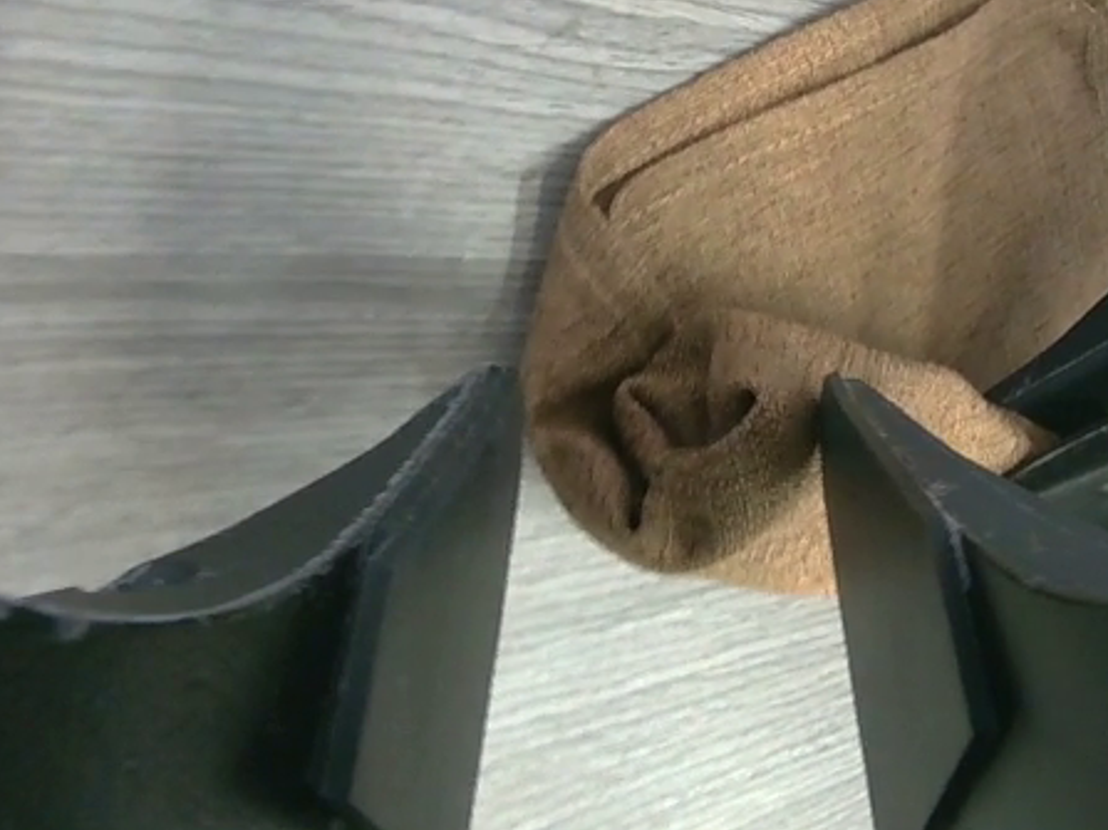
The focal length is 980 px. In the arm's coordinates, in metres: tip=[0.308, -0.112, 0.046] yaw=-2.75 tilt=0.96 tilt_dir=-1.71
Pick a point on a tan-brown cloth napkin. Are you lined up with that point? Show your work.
Tan-brown cloth napkin: at (891, 199)
Spot straight below the gripper: (576, 368)
Gap right in the picture ≈ 0.084 m
Gap up in the picture ≈ 0.029 m
Picture right, in the arm's axes = (cos(yaw), sin(yaw)) = (cos(-2.75), sin(-2.75)) = (-0.924, -0.382)
Picture up, in the arm's axes = (-sin(yaw), cos(yaw)) = (0.382, -0.924)
Move = gap right * picture right + gap up * picture up = 0.084 * (-0.924, -0.382) + 0.029 * (0.382, -0.924) = (-0.067, -0.059) m
Target = tip + move = (0.308, -0.112) + (-0.067, -0.059) = (0.241, -0.171) m
Distance to move = sqrt((-0.067)^2 + (-0.059)^2) = 0.089 m
Lined up (within 0.02 m)? 0.089 >= 0.02, so no
